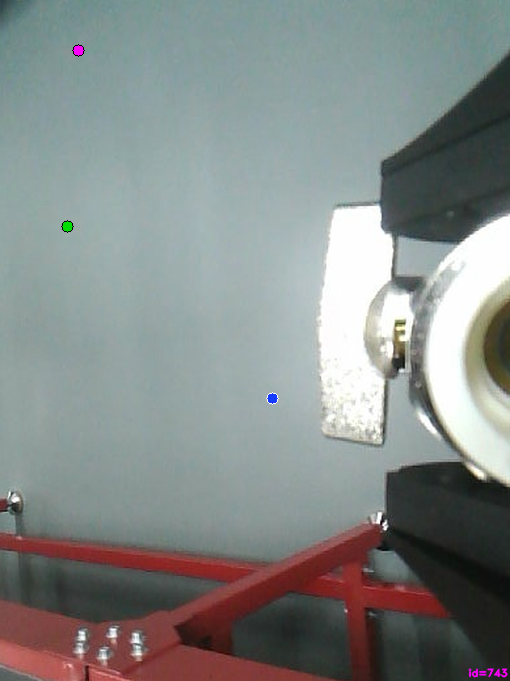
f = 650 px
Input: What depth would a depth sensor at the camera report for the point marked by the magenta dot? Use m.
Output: about 1.88 m
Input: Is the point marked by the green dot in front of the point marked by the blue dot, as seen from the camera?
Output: no
